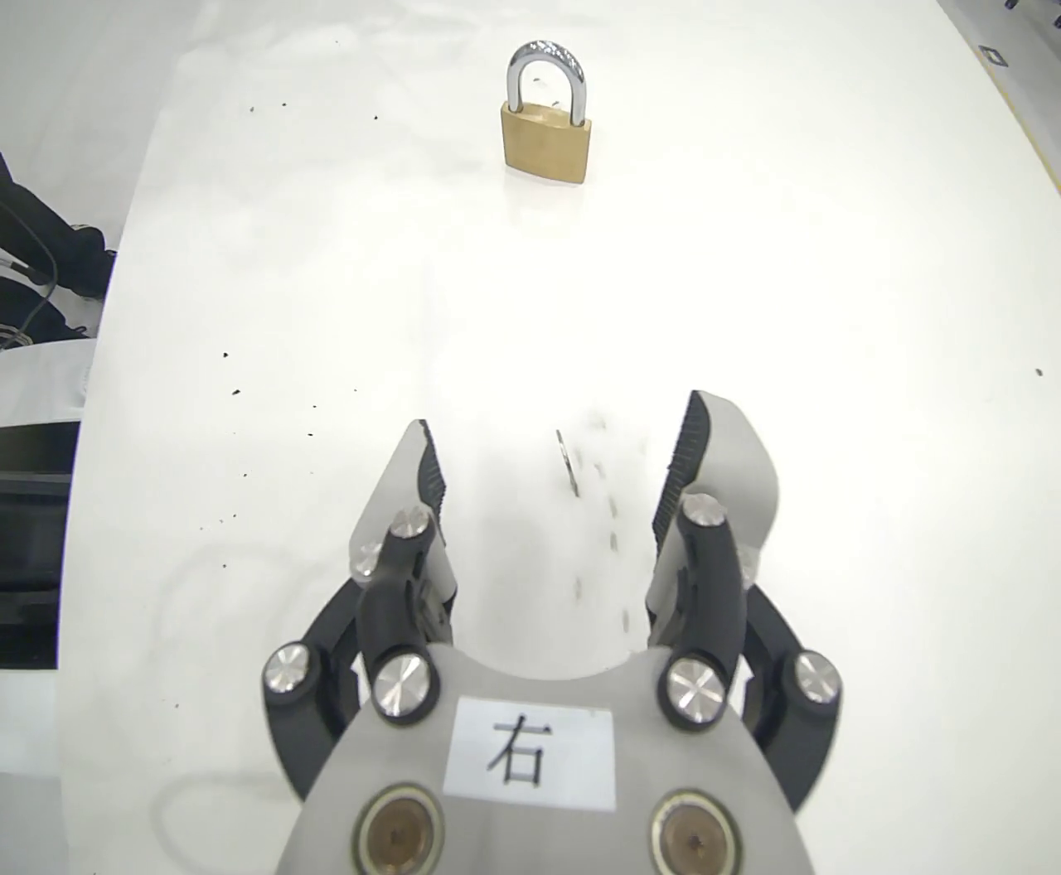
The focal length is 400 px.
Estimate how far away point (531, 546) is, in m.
0.158
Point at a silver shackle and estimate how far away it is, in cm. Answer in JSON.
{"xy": [540, 50], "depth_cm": 16.1}
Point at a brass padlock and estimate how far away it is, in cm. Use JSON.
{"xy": [547, 141], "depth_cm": 19.4}
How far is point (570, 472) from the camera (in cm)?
16.5
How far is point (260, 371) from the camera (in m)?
0.185
